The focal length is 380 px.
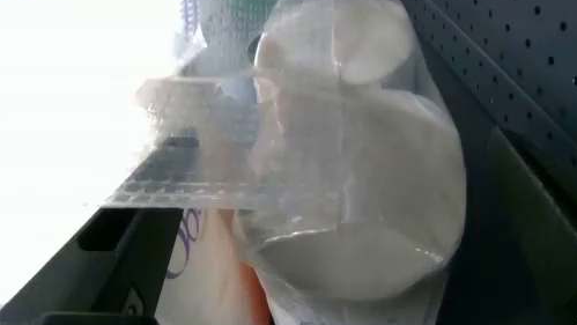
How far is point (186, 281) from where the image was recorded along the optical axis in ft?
0.548

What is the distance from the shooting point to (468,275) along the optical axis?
0.247m

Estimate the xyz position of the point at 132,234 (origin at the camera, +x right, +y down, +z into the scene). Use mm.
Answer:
(-33, 15, 82)

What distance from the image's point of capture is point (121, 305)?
0.077m

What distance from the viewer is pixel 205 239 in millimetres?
179

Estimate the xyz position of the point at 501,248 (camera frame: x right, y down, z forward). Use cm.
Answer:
(14.6, 5.9, 25.0)

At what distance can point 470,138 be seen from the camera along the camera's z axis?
316 mm

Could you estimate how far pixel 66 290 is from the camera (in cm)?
6.9

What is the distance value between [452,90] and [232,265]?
27.7cm

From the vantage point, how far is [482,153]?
0.301m

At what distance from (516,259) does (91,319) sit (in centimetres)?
25.9

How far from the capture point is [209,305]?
0.185m

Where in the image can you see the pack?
[347,177]
